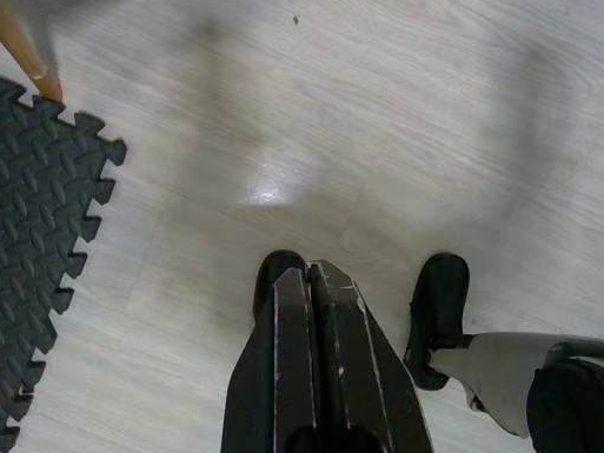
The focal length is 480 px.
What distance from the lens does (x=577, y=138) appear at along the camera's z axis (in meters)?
0.692

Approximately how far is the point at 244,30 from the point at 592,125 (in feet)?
1.653

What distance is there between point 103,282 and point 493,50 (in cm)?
63.5

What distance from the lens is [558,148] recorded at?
69.4 centimetres

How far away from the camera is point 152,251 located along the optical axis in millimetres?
669

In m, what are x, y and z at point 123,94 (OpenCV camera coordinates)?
(-0.243, -0.179, 0.637)

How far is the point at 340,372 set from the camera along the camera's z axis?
0.227 feet

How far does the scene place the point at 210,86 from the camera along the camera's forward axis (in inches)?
25.45

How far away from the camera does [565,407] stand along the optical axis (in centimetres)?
34.3

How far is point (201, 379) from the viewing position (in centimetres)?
69.1

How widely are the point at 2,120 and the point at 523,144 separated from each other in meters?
0.715

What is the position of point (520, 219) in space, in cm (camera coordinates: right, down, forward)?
(31.3, -1.0, 70.2)

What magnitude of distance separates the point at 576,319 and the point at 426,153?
33.4 centimetres

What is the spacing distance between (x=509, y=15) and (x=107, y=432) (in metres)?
0.816

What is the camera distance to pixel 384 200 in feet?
2.245

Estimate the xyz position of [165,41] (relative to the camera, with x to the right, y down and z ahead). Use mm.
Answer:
(-184, -249, 634)

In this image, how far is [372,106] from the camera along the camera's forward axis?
66.7 centimetres

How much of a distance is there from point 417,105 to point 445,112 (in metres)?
0.041
